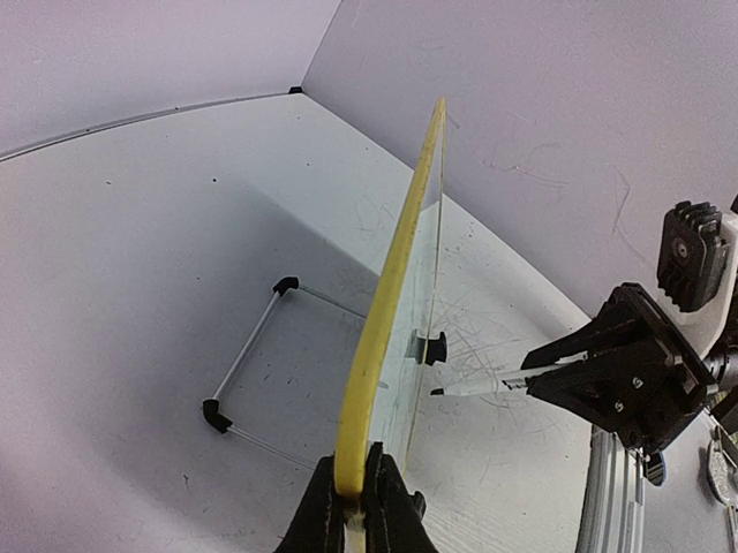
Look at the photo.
Operator: Is the spot at pixel (482, 527) nearer the camera than the spot at pixel (121, 489) is?
Robot: No.
Operator: Checking: how far is the spot at pixel (528, 103) from my camera right now? (Unit: centimetres) Roughly is fine.
Robot: 57 cm.
Operator: For this image, determine the depth of the spot at pixel (172, 46). (Unit: centimetres) Roughly is fine.
Robot: 43 cm.
Operator: Is the spot at pixel (140, 256) more in the foreground than the spot at pixel (668, 415)?
Robot: No.
Operator: Does the spot at pixel (573, 395) sit beyond the 30 cm mark from the camera?
Robot: No.
Operator: Any idea how far the spot at pixel (121, 489) is from the spot at pixel (172, 46)? (Unit: centimetres) Roughly is fine.
Robot: 51 cm.
Operator: Tell me the distance between the spot at pixel (528, 103) and the spot at pixel (482, 527). (Unit: centimetres) Roughly is fine.
Robot: 60 cm.
